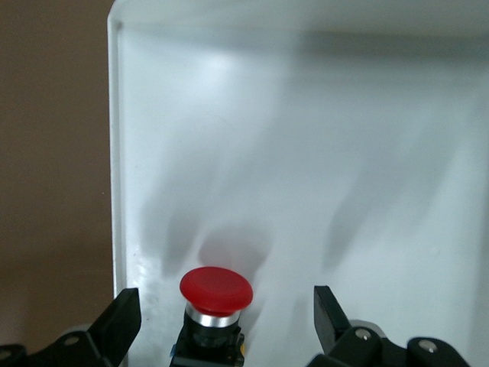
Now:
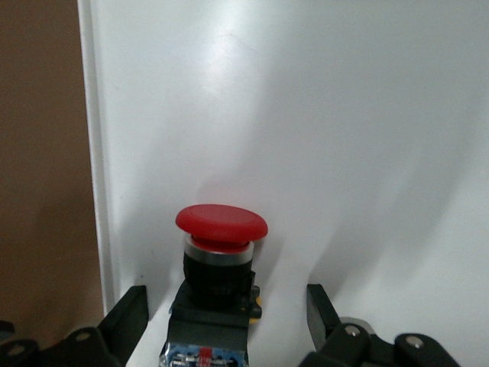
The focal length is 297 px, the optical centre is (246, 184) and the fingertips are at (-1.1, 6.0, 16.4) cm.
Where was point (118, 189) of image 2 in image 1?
[132, 248]
